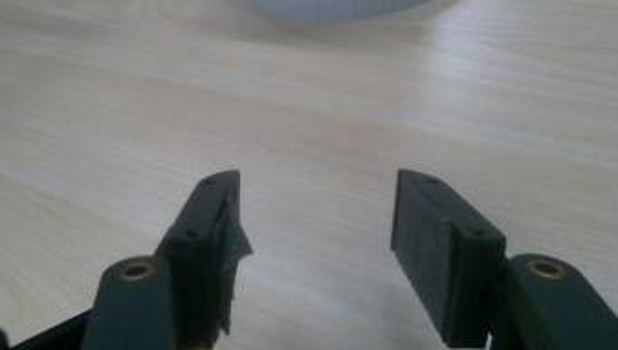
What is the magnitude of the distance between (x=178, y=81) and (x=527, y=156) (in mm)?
169

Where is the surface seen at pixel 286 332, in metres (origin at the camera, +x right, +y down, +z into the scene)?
(-0.007, 0.052, 0.130)

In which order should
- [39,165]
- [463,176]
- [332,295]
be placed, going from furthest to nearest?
1. [39,165]
2. [463,176]
3. [332,295]

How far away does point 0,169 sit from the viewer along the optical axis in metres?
0.19

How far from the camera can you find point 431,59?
0.648ft

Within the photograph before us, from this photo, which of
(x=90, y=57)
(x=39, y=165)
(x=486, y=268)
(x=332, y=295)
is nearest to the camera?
(x=486, y=268)

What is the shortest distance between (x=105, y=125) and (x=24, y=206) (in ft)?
0.17

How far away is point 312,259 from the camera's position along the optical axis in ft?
0.47

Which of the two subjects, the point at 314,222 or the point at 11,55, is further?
the point at 11,55

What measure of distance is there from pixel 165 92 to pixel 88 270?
100 millimetres

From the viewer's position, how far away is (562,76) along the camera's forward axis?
0.18 meters

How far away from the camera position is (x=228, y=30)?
233 mm

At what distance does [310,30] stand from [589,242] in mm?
162

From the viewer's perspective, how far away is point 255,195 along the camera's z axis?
0.16m

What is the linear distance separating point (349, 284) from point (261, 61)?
0.425 ft

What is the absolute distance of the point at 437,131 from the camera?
17.2 cm

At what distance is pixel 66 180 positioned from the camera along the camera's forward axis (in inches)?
7.05

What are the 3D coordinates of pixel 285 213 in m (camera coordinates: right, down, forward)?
(-0.010, 0.015, 0.156)

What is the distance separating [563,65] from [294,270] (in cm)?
15.1

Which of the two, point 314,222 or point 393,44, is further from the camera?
point 393,44

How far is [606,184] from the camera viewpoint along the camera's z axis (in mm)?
149

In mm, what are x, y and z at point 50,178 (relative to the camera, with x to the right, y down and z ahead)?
(-123, 2, 181)
